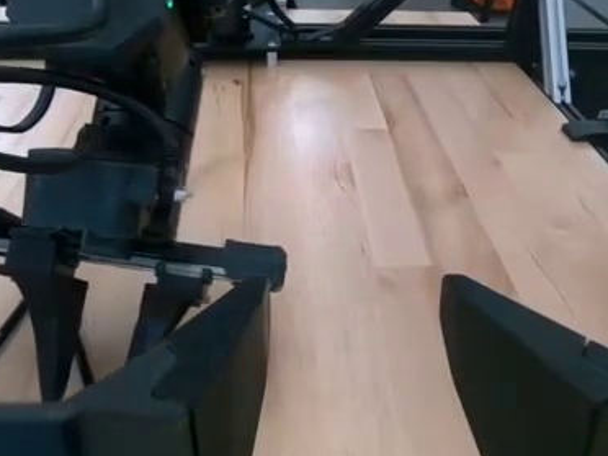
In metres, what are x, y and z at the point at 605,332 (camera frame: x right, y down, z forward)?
(0.191, 0.066, 0.333)

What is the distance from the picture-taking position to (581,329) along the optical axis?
33.4cm

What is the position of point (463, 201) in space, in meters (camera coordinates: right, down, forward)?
(0.130, -0.022, 0.431)

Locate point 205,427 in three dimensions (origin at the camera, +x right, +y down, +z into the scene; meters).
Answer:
(-0.012, 0.024, 0.064)

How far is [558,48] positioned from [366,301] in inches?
16.59

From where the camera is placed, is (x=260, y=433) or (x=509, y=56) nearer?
(x=260, y=433)

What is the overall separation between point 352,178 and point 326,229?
0.07m

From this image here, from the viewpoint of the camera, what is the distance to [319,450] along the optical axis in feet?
0.89

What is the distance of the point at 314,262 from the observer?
37.3 centimetres

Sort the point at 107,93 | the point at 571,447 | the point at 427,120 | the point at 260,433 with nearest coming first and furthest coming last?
the point at 571,447, the point at 107,93, the point at 260,433, the point at 427,120

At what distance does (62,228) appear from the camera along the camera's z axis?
0.26m

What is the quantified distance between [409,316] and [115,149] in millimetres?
201

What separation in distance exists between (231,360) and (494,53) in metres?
0.67

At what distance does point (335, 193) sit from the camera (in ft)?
1.43

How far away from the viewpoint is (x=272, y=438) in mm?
274

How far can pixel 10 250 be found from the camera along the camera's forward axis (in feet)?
0.87

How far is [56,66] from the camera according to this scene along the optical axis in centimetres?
22.7

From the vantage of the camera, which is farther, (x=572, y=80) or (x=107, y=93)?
(x=572, y=80)

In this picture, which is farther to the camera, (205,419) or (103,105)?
(103,105)

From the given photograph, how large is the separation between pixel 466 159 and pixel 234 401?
1.453ft

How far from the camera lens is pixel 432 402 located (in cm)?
29.2

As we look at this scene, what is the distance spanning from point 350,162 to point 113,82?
0.26m

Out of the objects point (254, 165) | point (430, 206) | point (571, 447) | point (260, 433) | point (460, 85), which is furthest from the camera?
point (460, 85)
